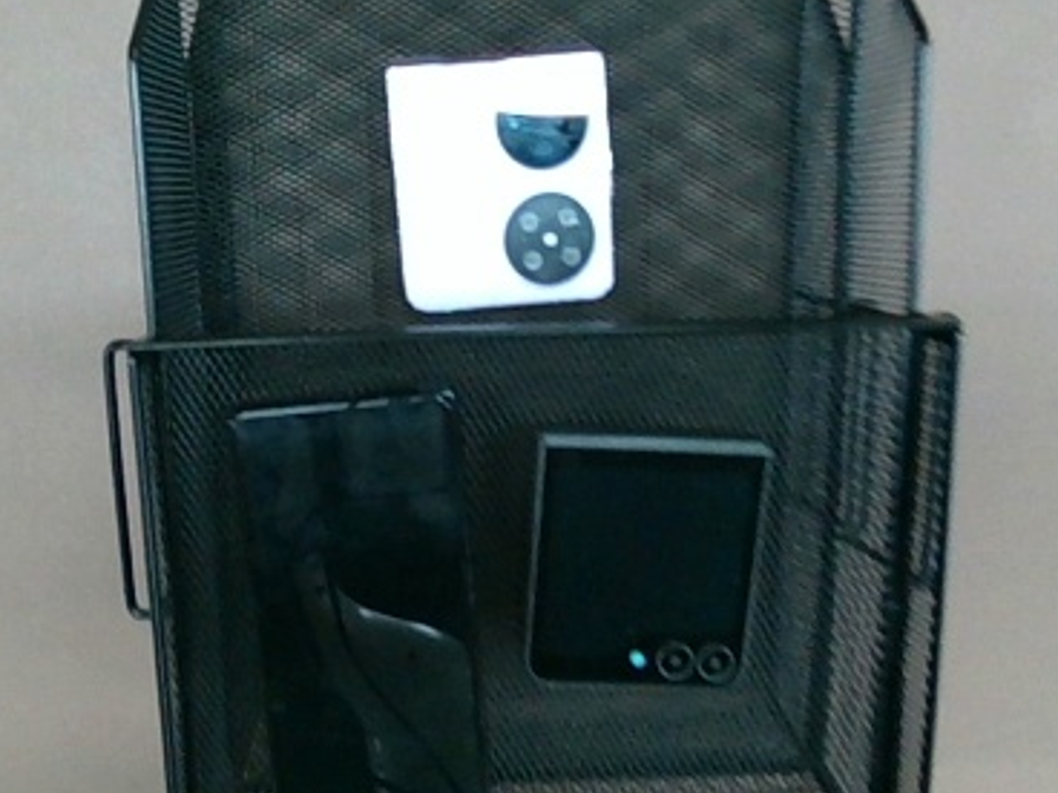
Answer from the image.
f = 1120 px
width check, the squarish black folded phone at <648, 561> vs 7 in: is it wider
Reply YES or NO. NO
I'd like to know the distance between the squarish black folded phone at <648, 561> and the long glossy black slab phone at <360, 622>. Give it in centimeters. ~9.4 cm
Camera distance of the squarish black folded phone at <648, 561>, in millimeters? ~357 mm
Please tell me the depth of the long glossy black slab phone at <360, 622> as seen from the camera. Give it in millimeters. ~360 mm
